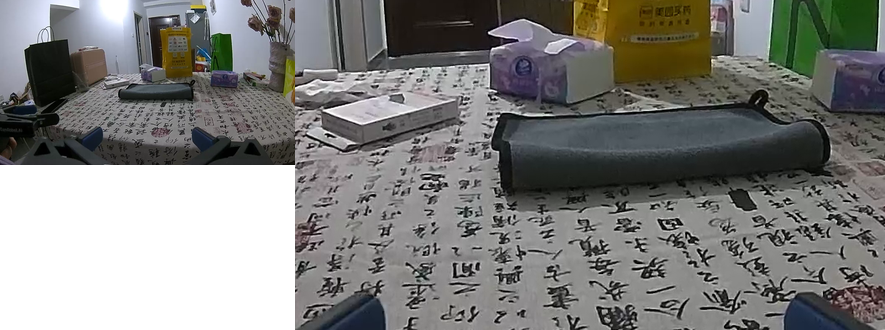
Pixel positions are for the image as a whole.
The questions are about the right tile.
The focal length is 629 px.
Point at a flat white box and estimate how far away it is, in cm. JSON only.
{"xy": [389, 115], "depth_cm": 64.9}
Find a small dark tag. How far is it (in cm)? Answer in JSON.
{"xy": [743, 199], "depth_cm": 49.0}
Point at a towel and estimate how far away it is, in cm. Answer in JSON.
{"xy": [662, 144], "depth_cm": 57.2}
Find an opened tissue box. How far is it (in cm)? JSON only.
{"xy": [550, 63], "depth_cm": 75.0}
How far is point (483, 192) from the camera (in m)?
0.51
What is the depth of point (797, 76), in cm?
91.7
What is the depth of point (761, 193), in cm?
49.9
